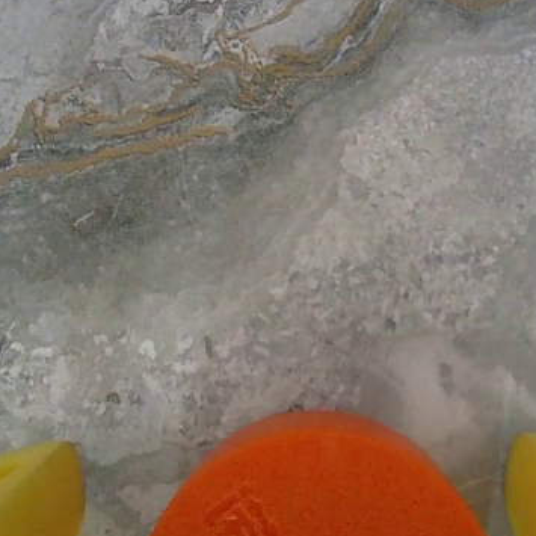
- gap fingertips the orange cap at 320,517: 1.5 cm
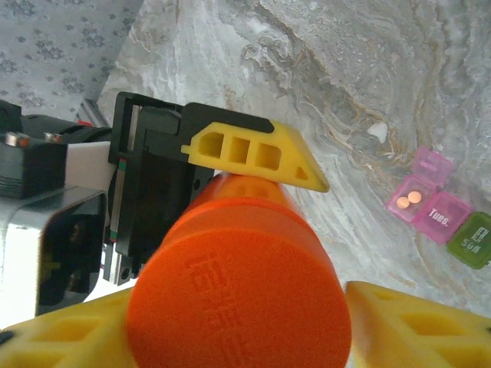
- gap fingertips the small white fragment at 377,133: 26.8 cm
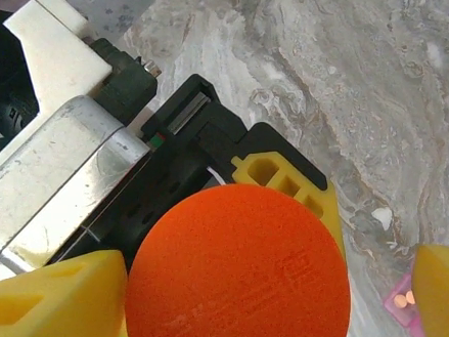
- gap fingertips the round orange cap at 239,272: 0.9 cm
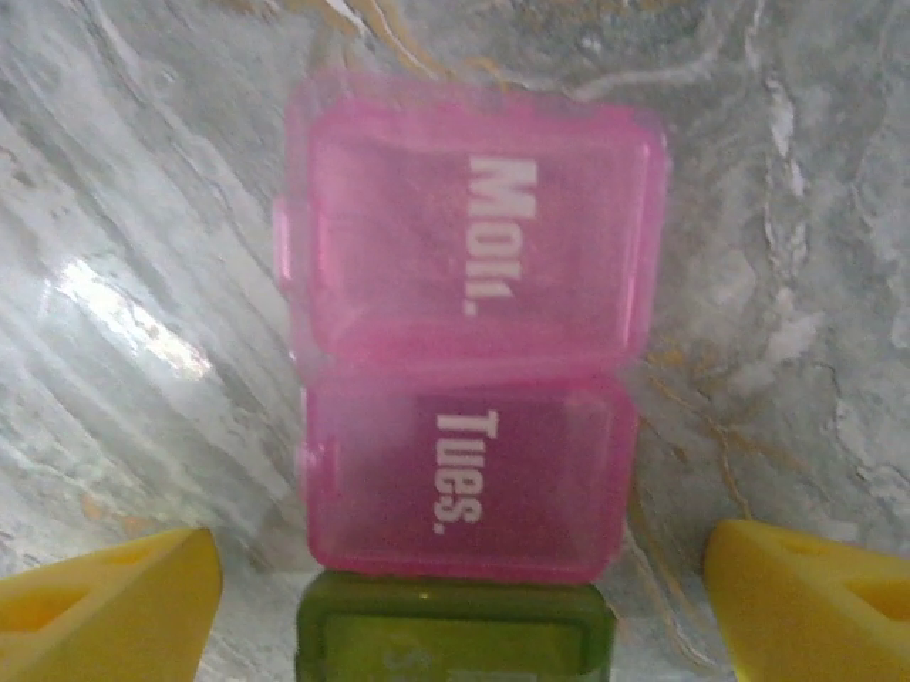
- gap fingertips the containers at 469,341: 4.0 cm
